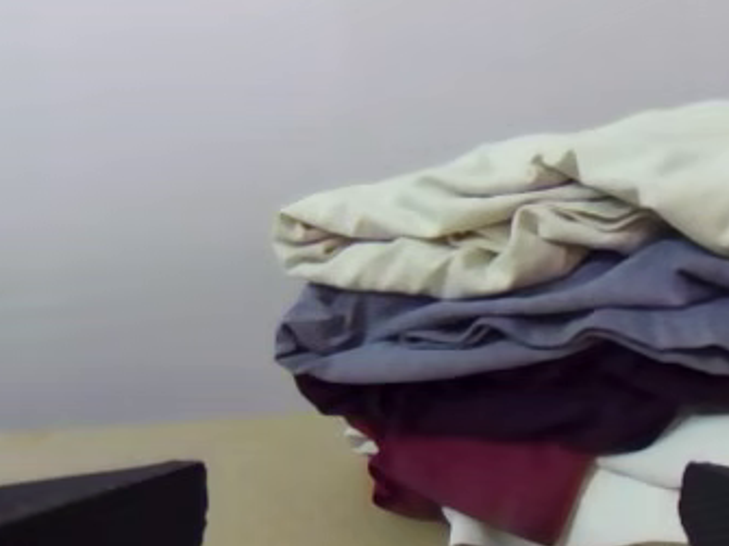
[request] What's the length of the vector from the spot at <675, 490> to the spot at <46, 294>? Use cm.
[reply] approx 56.3cm
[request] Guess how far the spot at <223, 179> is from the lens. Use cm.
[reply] Approximately 61.3cm.
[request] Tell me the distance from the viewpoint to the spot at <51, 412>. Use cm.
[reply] Estimated at 66.2cm.
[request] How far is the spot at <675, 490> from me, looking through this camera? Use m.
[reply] Somewhere near 0.263m.
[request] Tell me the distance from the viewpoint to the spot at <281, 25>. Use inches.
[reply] Roughly 23.1in from the viewpoint.
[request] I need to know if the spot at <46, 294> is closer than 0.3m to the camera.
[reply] No
